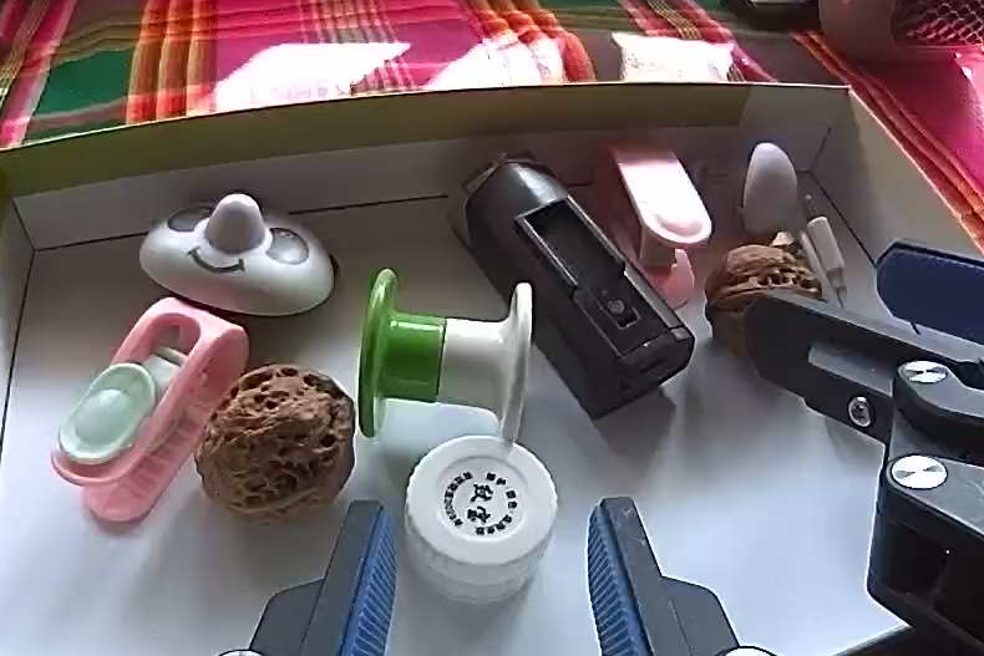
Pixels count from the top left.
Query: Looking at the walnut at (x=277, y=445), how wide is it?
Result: 0.026m
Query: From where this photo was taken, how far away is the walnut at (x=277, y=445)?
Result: 0.126m
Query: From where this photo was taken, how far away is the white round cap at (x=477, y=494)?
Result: 0.132m
